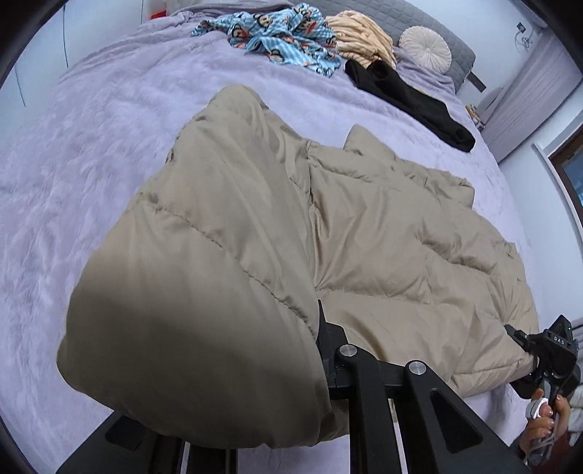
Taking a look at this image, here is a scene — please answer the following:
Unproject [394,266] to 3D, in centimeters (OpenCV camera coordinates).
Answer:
(8.9, 1.6, 18.3)

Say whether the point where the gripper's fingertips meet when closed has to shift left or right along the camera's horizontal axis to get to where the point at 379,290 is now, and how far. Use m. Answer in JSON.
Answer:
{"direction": "right", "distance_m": 0.073}

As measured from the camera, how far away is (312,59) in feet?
1.410

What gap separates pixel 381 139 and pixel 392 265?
315mm

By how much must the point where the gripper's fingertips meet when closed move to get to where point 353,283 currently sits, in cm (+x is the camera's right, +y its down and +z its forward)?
(4.9, -0.6, 4.5)

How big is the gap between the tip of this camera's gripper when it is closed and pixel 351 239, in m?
0.085

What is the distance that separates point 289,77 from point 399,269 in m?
0.433

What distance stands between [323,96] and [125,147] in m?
0.387

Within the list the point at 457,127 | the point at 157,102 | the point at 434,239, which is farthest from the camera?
the point at 457,127

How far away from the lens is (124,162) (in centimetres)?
20.0

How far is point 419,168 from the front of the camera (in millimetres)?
289

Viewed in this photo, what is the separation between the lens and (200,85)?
0.996 ft

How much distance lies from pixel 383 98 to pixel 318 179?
469mm

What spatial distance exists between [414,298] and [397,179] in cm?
14.8

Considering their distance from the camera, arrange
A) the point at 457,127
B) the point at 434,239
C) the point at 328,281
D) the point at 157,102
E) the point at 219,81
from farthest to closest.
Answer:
1. the point at 457,127
2. the point at 219,81
3. the point at 157,102
4. the point at 434,239
5. the point at 328,281

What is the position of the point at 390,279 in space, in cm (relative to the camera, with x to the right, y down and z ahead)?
(8.3, 2.7, 17.8)

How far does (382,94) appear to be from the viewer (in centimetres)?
46.0

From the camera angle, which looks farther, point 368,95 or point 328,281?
point 368,95

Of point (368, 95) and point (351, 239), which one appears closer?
point (351, 239)

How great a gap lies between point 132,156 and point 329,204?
0.243m

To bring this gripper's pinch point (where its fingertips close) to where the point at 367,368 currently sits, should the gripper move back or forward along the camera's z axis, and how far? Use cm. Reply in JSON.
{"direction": "back", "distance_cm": 7.0}

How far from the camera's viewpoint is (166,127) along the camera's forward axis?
239 mm

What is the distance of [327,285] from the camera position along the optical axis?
0.572 ft

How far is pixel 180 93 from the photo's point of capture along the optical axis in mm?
281

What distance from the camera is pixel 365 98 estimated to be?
16.56 inches

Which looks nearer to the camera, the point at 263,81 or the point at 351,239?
the point at 351,239

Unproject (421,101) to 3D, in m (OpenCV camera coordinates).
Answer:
(0.452, -0.517, 0.570)
